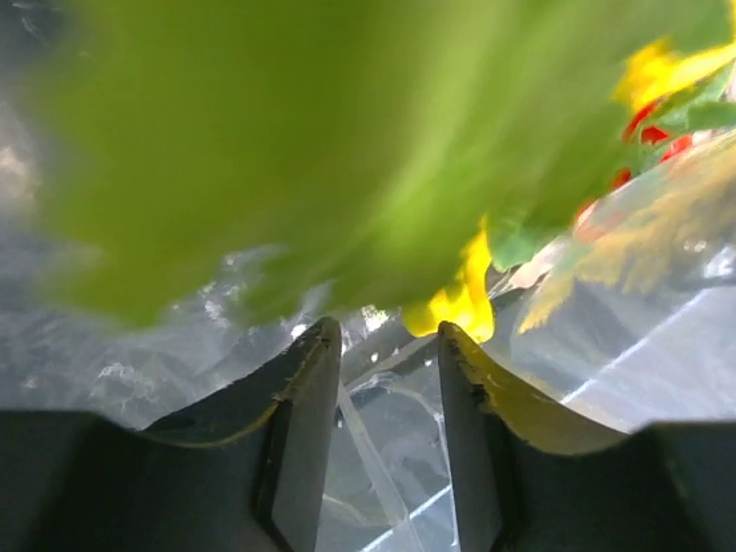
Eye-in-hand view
Query: Which sits closer to the camera, the spot at 1,346 or the spot at 707,399, in this frame? Tell me briefly.
Result: Should be the spot at 1,346.
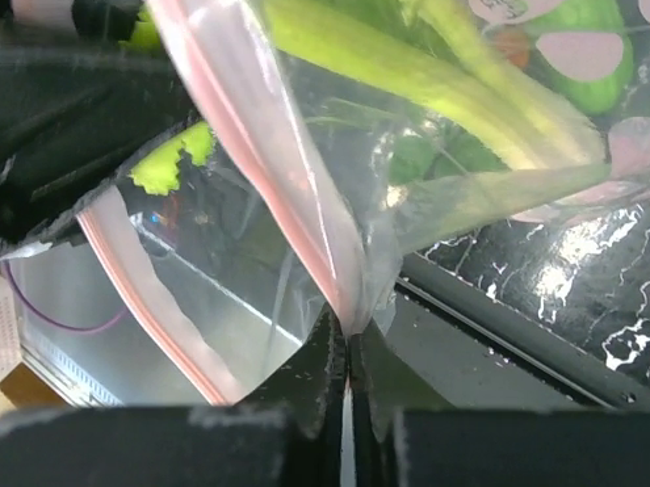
Query: Which sits closer to the camera, the spot at 4,127 or the spot at 620,285, in this frame? Tell me briefly.
Result: Should be the spot at 4,127.
